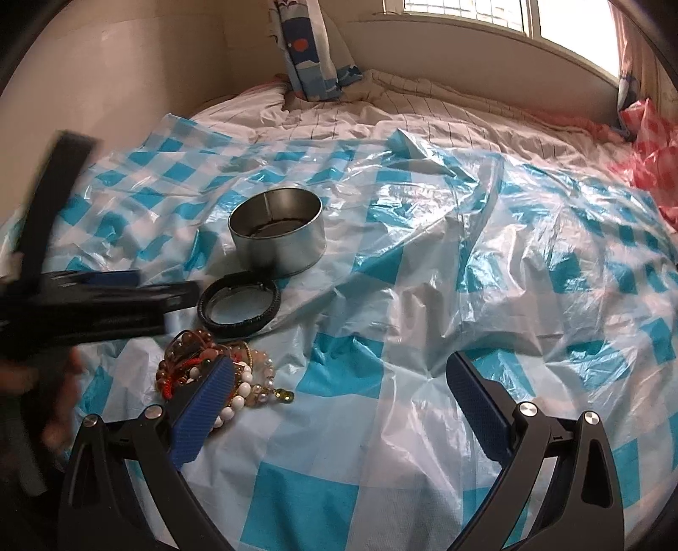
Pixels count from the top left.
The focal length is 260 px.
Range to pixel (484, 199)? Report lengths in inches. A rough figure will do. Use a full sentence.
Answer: Pixel (484, 199) is at a depth of 11 in.
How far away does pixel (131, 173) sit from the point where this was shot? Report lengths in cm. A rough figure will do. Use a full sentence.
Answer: The camera sees pixel (131, 173) at a depth of 36 cm.
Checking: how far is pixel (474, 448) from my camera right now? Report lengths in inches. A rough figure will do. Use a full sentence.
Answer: In this image, the depth of pixel (474, 448) is roughly 4 in.
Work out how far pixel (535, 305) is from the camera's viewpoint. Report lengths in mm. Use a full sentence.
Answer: In camera coordinates, pixel (535, 305) has a depth of 184 mm.
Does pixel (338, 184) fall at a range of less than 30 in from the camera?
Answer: Yes.
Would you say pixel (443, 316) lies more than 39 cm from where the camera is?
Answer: No.
